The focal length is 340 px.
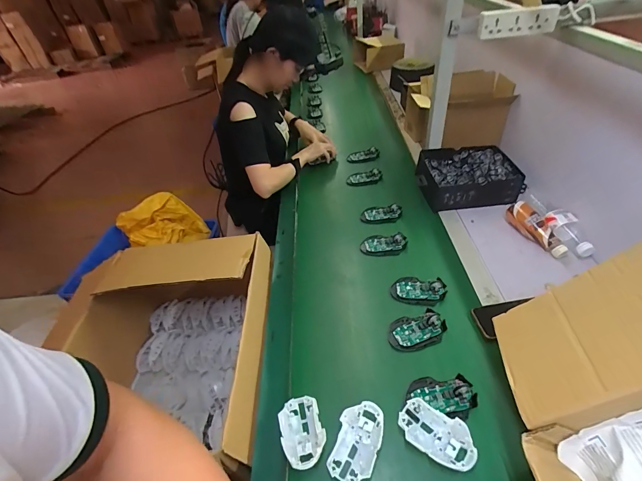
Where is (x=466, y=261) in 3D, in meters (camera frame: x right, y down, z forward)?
(0.341, 0.049, 0.795)

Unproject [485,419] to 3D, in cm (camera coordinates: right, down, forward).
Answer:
(26.0, 28.3, 53.6)

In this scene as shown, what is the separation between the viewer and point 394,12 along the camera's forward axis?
231.6cm

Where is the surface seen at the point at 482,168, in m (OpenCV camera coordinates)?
(0.448, -0.199, 0.943)

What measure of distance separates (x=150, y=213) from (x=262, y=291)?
3.050ft

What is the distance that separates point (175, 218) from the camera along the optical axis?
157.1cm

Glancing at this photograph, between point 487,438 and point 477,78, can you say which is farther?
point 477,78

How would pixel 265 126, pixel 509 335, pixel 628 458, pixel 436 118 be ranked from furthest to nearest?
pixel 265 126
pixel 436 118
pixel 509 335
pixel 628 458

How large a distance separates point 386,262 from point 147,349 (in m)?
0.66

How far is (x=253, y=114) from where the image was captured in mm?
992

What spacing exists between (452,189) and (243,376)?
716mm

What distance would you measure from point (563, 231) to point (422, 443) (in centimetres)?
60.3

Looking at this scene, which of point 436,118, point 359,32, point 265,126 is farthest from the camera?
point 359,32

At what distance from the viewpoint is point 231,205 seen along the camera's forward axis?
1.41 meters

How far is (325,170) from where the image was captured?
119.2 centimetres

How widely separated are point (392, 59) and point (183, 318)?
1.61m

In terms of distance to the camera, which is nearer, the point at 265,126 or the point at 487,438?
the point at 487,438

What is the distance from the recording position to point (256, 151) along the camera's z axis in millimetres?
1211

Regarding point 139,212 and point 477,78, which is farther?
point 139,212

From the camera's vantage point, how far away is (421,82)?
43.93 inches

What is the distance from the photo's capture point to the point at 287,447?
0.52 meters

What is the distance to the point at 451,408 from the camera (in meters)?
0.56

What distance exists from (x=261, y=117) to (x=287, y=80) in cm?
14.9
